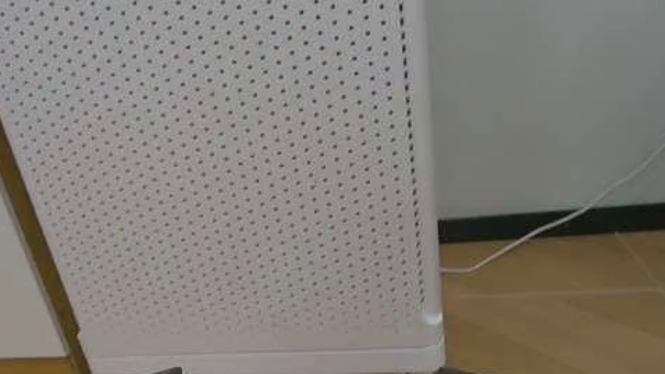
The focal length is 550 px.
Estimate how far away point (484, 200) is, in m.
1.166
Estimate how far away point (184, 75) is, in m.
0.641
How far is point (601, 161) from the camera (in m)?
1.084
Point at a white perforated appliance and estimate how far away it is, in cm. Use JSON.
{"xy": [205, 74], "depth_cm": 63.5}
